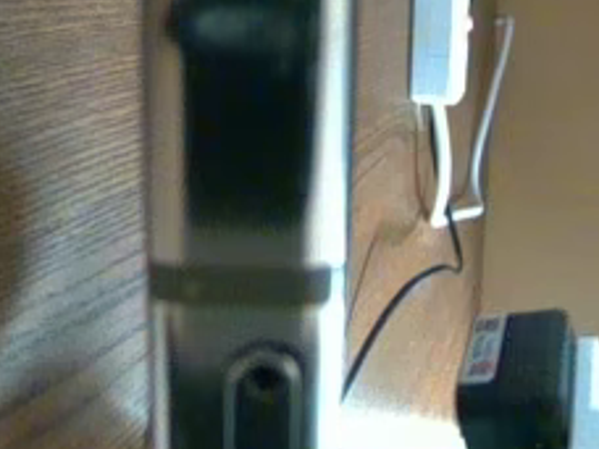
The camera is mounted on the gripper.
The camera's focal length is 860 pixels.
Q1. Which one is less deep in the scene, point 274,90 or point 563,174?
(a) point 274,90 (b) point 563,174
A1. (a) point 274,90

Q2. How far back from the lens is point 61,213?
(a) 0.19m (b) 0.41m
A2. (a) 0.19m

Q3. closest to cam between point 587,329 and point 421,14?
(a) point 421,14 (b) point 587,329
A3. (a) point 421,14

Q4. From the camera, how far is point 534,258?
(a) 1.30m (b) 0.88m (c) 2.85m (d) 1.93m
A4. (b) 0.88m

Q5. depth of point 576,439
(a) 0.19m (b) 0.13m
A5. (a) 0.19m

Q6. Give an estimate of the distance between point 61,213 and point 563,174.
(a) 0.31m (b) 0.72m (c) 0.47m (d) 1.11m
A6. (b) 0.72m

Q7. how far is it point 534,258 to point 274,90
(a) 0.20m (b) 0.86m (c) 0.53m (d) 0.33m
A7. (b) 0.86m

